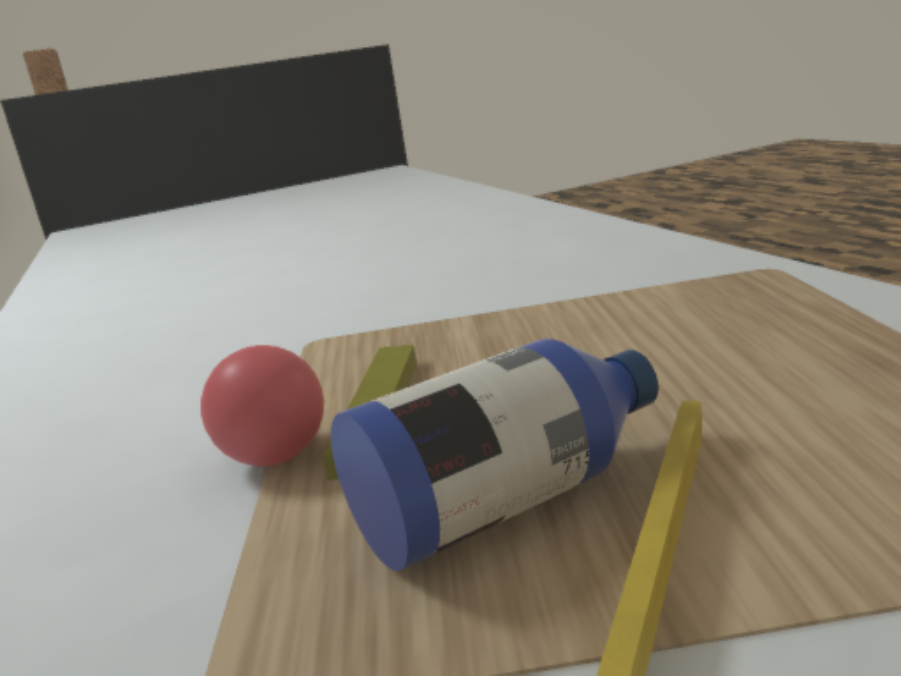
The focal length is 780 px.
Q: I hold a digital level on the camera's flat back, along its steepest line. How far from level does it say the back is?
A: About 70 degrees
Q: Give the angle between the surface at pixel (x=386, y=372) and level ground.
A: About 0 degrees
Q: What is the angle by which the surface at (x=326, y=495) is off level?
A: About 0 degrees
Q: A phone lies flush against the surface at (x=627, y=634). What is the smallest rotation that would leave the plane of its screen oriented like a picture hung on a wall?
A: About 90 degrees
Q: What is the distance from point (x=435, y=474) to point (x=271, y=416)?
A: About 0.13 meters
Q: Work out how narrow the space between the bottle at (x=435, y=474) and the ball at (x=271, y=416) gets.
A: About 0.06 meters
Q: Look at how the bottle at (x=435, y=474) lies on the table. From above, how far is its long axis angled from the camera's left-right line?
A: About 31 degrees
